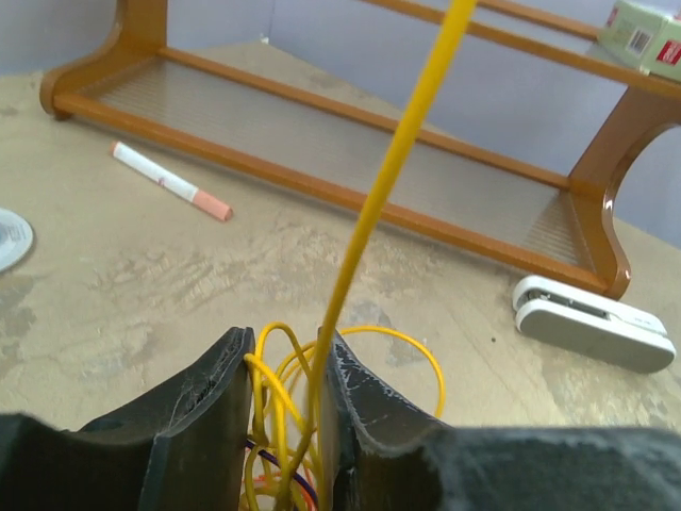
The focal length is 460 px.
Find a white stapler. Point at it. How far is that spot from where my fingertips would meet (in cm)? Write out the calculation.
Where the fingertips would meet: pixel (283, 337), depth ≈ 14.8 cm
White stapler: pixel (568, 318), depth ≈ 30.4 cm
Ahead = object depth - fingertip depth = 30.4 - 14.8 = 15.6 cm
Right of the fingertips ≈ 18.2 cm
Down from the fingertips ≈ 1.4 cm
Total distance = √(ahead² + right² + down²) = √(15.6² + 18.2² + 1.4²) = 24.0 cm
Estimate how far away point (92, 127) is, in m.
0.401
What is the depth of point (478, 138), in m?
0.580
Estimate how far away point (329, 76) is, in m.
0.632
